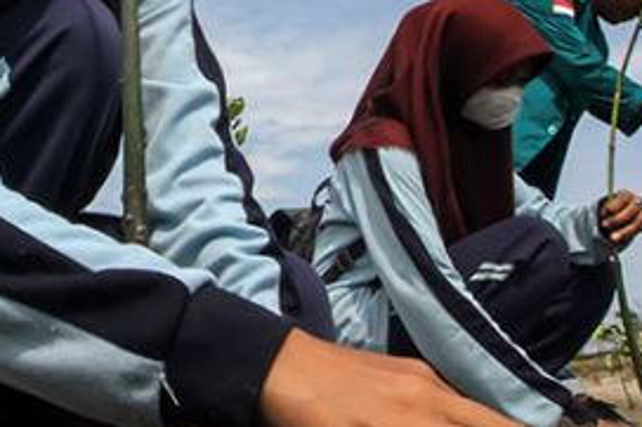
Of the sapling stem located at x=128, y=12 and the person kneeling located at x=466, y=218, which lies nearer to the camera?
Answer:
sapling stem
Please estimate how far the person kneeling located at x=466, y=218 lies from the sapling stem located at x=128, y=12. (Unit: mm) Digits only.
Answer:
1292
